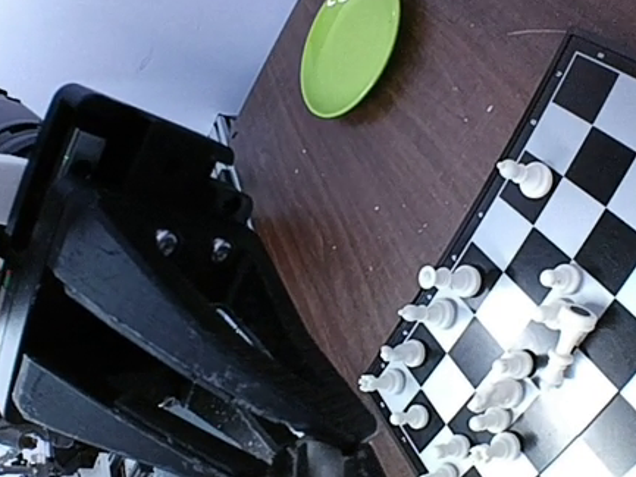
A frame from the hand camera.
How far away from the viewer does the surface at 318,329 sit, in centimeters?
approximately 44.3 cm

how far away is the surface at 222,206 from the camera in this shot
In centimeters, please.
approximately 14.8 cm

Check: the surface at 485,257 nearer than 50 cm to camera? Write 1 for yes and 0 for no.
1

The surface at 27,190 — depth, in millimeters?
approximately 112 mm

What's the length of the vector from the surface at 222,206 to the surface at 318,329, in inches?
approximately 12.2 in

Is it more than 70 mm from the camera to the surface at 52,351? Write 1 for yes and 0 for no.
1

